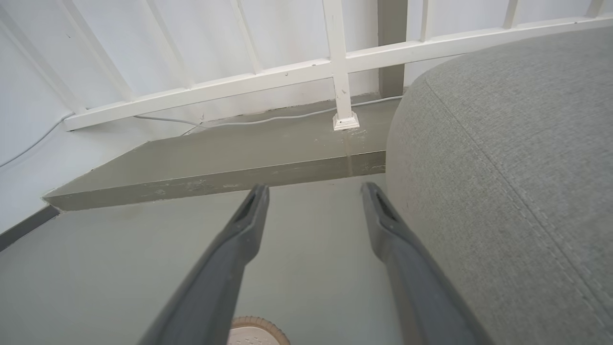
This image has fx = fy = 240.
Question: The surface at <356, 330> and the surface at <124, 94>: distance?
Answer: 31.4 inches

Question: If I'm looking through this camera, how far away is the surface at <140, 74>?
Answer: 30.9 inches

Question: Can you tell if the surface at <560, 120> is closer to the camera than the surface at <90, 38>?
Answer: Yes

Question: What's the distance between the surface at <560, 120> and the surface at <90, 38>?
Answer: 33.3 inches

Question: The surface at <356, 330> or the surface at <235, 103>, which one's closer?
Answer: The surface at <356, 330>

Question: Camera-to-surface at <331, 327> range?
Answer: 14.6 inches

